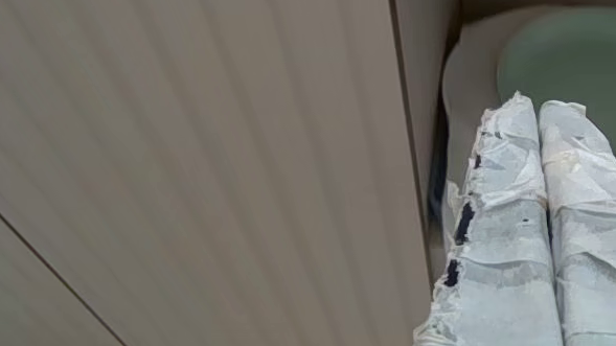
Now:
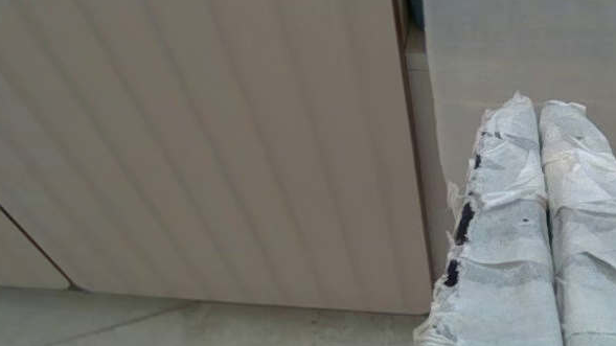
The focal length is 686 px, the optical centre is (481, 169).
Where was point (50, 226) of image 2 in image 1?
[144, 340]
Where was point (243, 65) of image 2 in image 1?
[311, 257]
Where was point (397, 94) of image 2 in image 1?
[423, 275]
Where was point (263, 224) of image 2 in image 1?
[313, 343]
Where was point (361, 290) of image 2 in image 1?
out of view
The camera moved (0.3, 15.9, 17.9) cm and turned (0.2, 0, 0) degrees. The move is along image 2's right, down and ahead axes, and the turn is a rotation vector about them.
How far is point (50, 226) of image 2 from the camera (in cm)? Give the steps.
Match in image 1: (144, 340)
Lens distortion: small
Corrected for the turn = (144, 340) rotated by (-0.2, 0, 0) degrees = (144, 343)
Disparity in y = 343 - 226 = 117 px
Pixels from centre = 343 - 169 = 174 px
Depth = (focal length × move down - pixels from centre × move ahead) / disparity = (686 × 15.9 - 174 × 17.9) / 117 = (10907.4 - 3114.6) / 117 = 7792.8 / 117 = 66.6 cm
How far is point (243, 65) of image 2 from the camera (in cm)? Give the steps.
Match in image 1: (311, 257)
Lens distortion: small
Corrected for the turn = (311, 257) rotated by (-0.2, 0, 0) degrees = (311, 259)
Disparity in y = 259 - 65 = 194 px
Pixels from centre = 259 - 169 = 90 px
Depth = (focal length × move down - pixels from centre × move ahead) / disparity = (686 × 15.9 - 90 × 17.9) / 194 = (10907.4 - 1611) / 194 = 9296.4 / 194 = 47.9 cm
